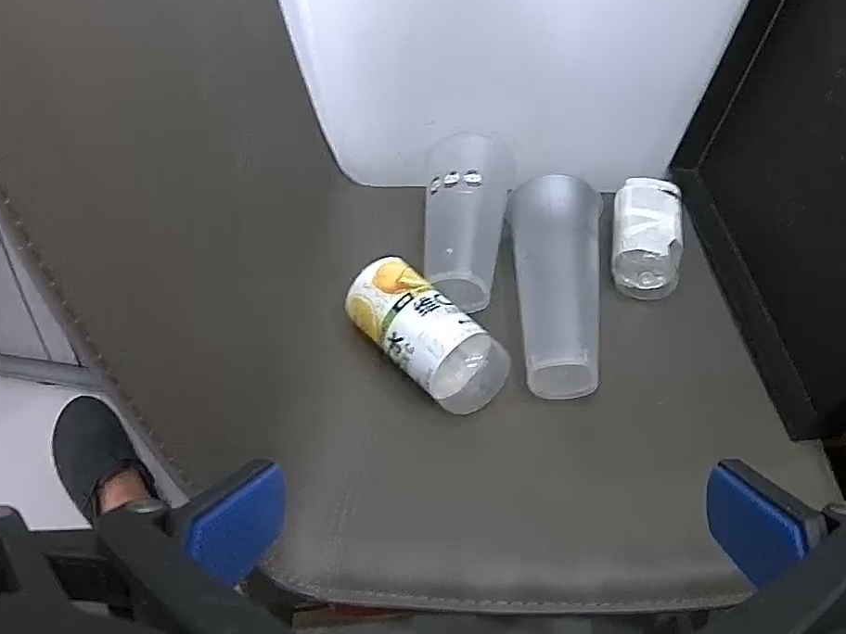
Input: Is the cup located at <554, 209> or is the grey leatherette chair seat the farther one from the camera? Use a full sentence.
Output: Ranking the cup located at <554, 209> and the grey leatherette chair seat by depth, the farther comes out as the cup.
Input: For a 0.04 m opening, is the cup located at <554, 209> narrow enough? Write 1 for yes and 0 for no.
Output: 0
Input: If I drew a straight line from the grey leatherette chair seat located at <96, 8> to the cup located at <554, 209>, how long would it be? Use a full sentence.
Output: The distance from the grey leatherette chair seat located at <96, 8> to the cup located at <554, 209> is 0.393 m.
